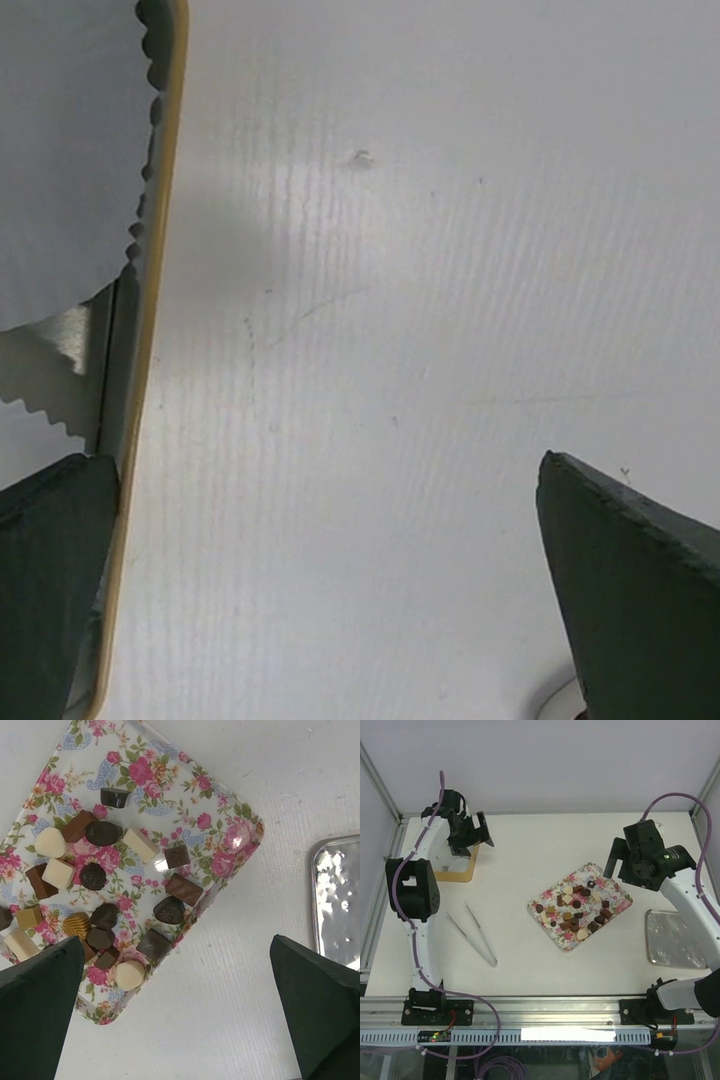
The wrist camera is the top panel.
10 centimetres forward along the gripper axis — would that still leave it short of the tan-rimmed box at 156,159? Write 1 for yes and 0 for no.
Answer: 0
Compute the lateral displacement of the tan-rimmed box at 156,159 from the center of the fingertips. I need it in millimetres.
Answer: left 42
